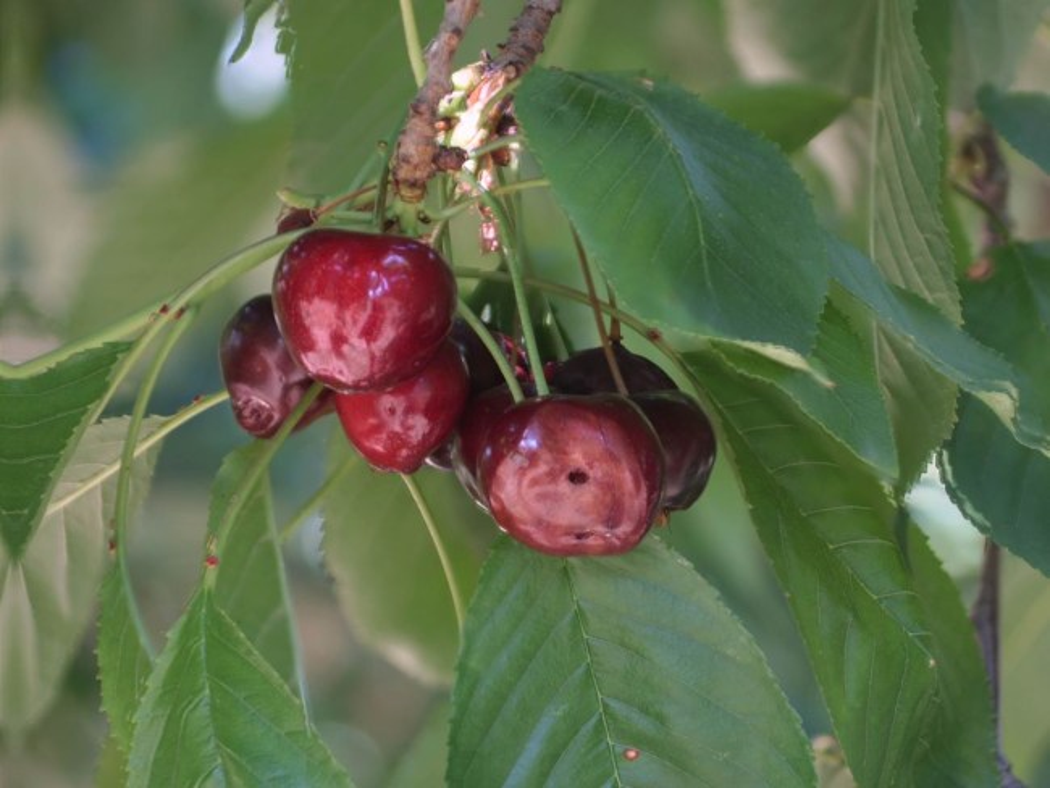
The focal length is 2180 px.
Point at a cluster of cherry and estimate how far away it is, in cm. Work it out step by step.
Pixel: (462, 394)
Endpoints: (249, 302), (695, 496)
Size in pixels = sqrt((695 - 249)^2 + (496 - 302)^2) = 486 px
Actual size ≈ 6.7 cm
Depth = focal length * actual size / size in pixels = 2180 * 6.7 / 486 = 30.1 cm
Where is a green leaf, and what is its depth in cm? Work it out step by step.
Pixel: (680, 205)
Endpoints: (529, 76), (813, 325)
Size in pixels = sqrt((813 - 529)^2 + (325 - 76)^2) = 378 px
Actual size ≈ 4.9 cm
Depth = focal length * actual size / size in pixels = 2180 * 4.9 / 378 = 28.3 cm
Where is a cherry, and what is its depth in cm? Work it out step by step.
Pixel: (572, 473)
Endpoints: (478, 461), (661, 488)
Size in pixels = sqrt((661 - 478)^2 + (488 - 461)^2) = 185 px
Actual size ≈ 2.5 cm
Depth = focal length * actual size / size in pixels = 2180 * 2.5 / 185 = 29.5 cm
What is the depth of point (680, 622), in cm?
31.6
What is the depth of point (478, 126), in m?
0.339
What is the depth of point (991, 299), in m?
0.380
